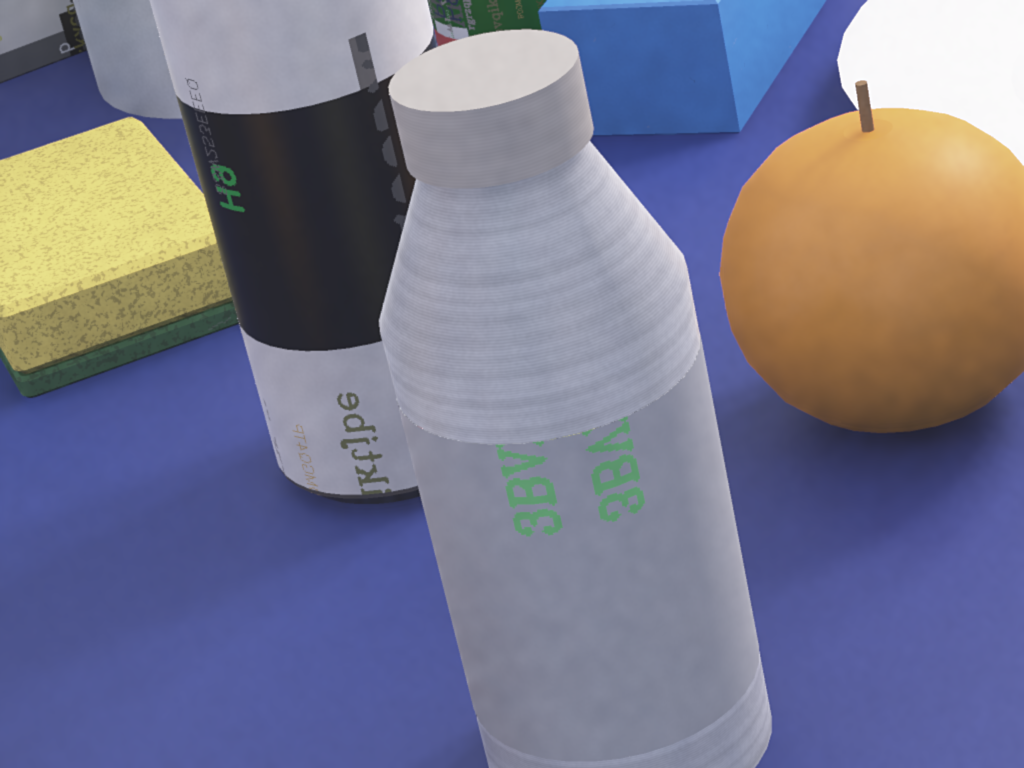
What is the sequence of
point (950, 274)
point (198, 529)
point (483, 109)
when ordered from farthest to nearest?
point (198, 529), point (950, 274), point (483, 109)

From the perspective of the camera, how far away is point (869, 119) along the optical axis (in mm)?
545

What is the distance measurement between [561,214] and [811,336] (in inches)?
4.72

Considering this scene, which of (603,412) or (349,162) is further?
(349,162)

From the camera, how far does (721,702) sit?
0.469 m

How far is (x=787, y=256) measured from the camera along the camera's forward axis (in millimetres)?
538

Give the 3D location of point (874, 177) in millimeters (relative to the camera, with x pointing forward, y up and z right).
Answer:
(535, 40, 69)

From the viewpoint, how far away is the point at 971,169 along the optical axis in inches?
21.16

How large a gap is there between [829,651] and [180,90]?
168 mm

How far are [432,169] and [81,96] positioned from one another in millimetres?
415

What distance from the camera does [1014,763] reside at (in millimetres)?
468

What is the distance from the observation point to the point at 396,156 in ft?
1.794

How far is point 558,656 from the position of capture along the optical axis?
456 millimetres

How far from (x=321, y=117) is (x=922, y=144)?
0.381ft

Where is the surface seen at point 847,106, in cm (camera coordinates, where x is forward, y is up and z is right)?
(71.1, 7.1, 8.5)

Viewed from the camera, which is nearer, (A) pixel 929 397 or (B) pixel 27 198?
(A) pixel 929 397

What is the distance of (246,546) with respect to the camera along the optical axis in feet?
1.900
